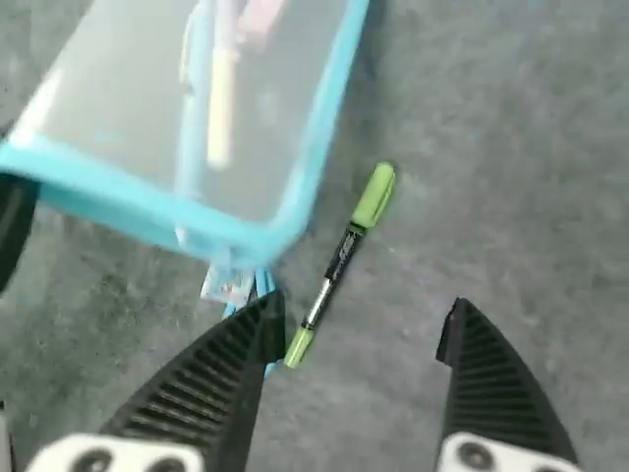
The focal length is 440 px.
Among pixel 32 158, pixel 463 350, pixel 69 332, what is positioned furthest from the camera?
pixel 69 332

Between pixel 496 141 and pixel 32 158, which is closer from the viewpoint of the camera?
pixel 32 158

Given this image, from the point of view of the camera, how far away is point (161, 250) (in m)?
0.275

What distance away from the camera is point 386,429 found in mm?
287

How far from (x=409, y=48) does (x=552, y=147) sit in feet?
0.363

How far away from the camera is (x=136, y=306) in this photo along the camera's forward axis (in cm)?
27.6

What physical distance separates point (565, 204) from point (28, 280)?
340mm

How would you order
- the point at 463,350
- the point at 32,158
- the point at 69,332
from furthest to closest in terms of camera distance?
the point at 69,332 > the point at 32,158 > the point at 463,350

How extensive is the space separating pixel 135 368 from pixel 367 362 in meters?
0.146

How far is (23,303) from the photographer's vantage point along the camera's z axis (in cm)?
27.3

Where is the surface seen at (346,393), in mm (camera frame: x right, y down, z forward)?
(14, 101, 285)

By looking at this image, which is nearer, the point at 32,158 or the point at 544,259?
the point at 32,158

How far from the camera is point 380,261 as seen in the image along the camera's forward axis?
11.09 inches

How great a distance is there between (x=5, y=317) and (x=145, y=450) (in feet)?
0.860

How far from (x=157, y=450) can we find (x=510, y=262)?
260mm

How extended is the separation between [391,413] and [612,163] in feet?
0.703

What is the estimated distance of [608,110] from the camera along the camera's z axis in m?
0.283

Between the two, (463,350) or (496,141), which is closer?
(463,350)

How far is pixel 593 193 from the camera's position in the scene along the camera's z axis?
28.6cm

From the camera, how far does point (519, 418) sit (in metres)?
0.085

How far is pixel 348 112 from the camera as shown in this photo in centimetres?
27.6

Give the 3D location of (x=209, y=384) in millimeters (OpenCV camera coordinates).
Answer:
(-24, 31, 93)

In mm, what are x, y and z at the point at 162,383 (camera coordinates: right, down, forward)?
(-33, 30, 90)
